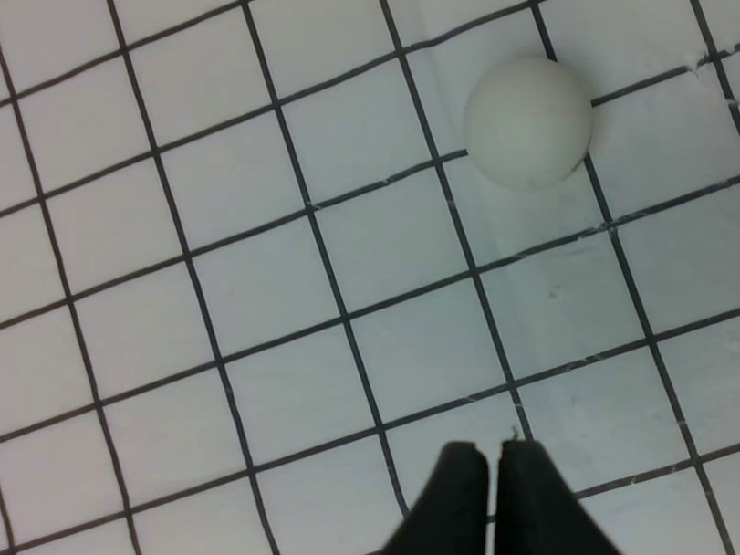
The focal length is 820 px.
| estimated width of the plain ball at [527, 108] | 4.0 cm. |
